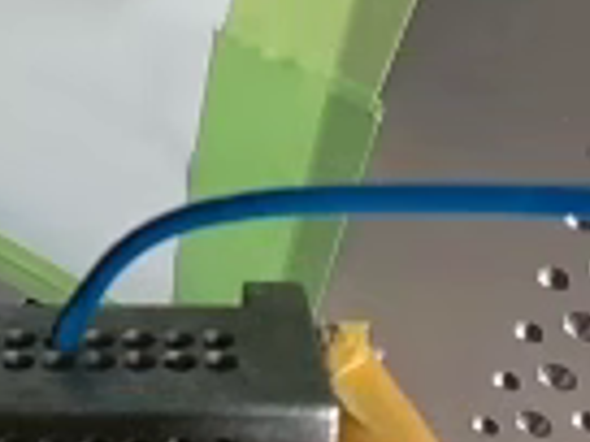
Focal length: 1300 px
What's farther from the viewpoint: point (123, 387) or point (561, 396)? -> point (561, 396)
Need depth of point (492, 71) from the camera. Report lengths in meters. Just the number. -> 0.282
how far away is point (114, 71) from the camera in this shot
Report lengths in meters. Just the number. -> 0.337
